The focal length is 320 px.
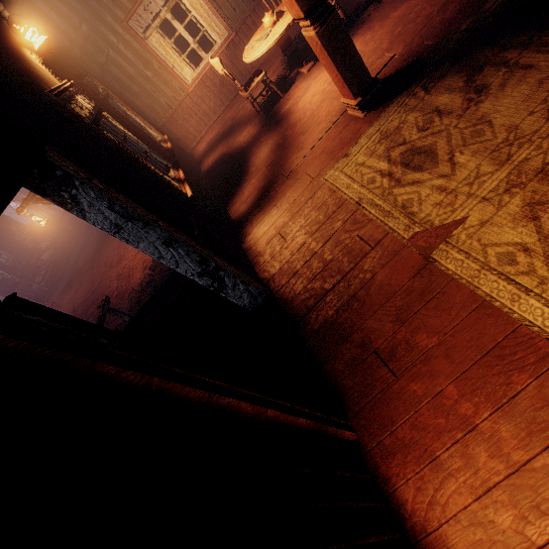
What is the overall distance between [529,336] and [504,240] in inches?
25.8

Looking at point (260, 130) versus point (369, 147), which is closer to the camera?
point (369, 147)

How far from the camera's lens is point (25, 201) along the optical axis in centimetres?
842

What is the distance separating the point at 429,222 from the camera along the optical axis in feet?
8.19

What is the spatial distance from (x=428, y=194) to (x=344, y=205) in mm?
879

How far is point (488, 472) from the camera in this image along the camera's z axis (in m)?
1.61

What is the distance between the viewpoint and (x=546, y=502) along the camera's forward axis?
1423mm

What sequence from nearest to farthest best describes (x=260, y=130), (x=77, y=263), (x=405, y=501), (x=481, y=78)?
(x=405, y=501) < (x=481, y=78) < (x=260, y=130) < (x=77, y=263)

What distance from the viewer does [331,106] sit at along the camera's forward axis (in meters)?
4.43

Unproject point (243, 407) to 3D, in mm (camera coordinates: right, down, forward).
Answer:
(-144, 618, 1471)

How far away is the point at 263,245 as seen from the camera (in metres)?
3.96

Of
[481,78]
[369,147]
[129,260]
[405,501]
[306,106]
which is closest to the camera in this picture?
[405,501]

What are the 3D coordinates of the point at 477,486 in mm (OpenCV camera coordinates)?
(1054, 1099, 1609)

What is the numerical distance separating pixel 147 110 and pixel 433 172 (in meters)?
6.93

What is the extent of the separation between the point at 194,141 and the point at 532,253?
775cm

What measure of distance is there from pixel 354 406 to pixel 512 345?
3.50ft

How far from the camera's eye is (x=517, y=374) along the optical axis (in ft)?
5.61

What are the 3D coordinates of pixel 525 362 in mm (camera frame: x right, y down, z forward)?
(1389, 483, 1710)

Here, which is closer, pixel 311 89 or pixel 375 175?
pixel 375 175

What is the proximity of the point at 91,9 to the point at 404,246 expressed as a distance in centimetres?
753

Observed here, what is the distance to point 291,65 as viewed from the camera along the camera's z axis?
18.8 feet

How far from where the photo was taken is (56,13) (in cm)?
605

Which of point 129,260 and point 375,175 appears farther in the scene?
point 129,260
